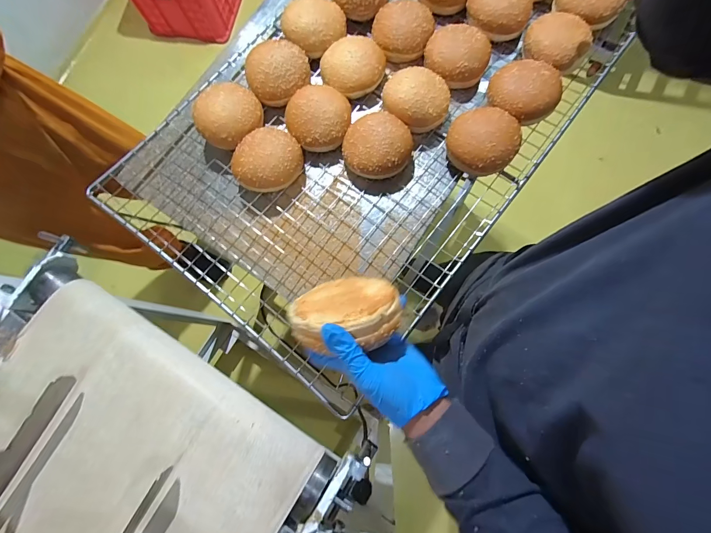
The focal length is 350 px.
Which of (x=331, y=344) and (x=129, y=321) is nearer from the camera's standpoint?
(x=331, y=344)

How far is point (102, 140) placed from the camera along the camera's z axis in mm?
773

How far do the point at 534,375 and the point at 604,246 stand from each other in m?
0.121

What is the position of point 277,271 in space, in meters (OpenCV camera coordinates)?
(-0.122, 0.008, 0.543)

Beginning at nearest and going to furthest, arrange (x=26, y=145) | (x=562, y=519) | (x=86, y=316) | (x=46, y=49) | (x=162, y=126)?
(x=562, y=519) < (x=86, y=316) < (x=162, y=126) < (x=26, y=145) < (x=46, y=49)

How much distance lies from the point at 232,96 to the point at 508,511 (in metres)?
0.625

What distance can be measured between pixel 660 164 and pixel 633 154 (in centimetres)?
10.8

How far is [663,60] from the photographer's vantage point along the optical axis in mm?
253

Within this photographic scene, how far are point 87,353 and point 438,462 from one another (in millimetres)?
404

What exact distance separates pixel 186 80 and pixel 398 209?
59.56 inches

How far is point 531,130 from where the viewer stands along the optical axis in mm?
557

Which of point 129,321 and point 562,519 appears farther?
point 129,321

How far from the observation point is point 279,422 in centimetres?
39.9

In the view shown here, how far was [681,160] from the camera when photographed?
1.442 metres

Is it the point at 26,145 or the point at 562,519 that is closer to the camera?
the point at 562,519

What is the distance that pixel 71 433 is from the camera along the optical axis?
0.387 meters

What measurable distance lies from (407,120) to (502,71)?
0.542 ft

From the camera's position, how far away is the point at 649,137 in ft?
4.797

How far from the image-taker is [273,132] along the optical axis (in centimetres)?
53.9

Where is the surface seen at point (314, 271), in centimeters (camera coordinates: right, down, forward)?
(-6.4, 0.8, 54.2)

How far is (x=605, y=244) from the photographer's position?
0.278 metres

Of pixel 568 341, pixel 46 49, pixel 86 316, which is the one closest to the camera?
pixel 568 341

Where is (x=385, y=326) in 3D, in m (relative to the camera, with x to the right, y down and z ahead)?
(0.027, 0.054, 0.313)
